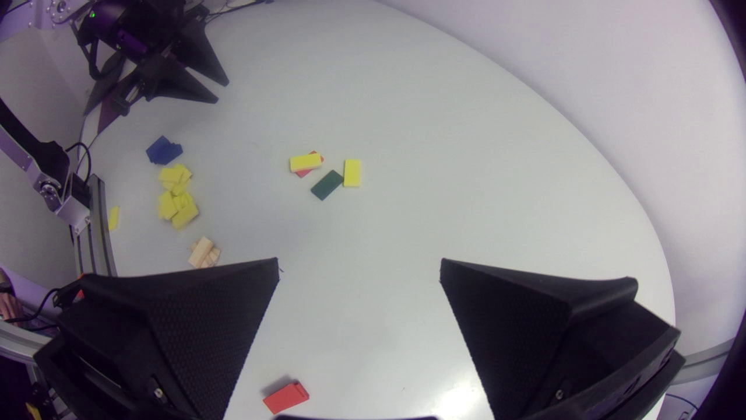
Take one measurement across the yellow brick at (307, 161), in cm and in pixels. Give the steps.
Physical size ≈ 4.2 cm
Opposite edges: (290, 165), (320, 159)
Apparent size = sqrt((320 - 290)^2 + (165 - 159)^2) = 31 px
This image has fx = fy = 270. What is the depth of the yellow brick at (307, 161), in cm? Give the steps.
Depth = focal length * physical size / apparent size = 270 * 4.2 / 31 = 36.6 cm
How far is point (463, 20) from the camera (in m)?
0.532
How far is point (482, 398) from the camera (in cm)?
21.9
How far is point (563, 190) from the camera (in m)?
0.357
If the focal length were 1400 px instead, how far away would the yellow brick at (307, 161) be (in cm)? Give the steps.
Depth = focal length * physical size / apparent size = 1400 * 4.2 / 31 = 189.7 cm
